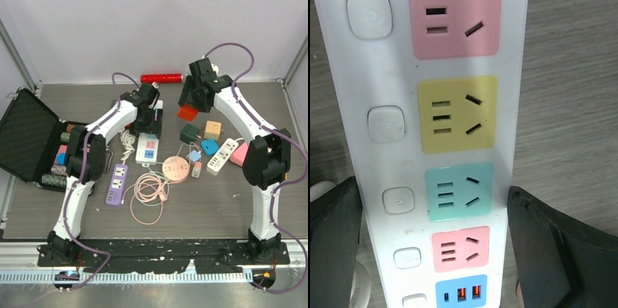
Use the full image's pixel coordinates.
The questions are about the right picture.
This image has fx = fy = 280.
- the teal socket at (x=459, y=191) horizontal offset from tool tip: right by 0.4 inches
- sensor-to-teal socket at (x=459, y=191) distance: 5.0 inches
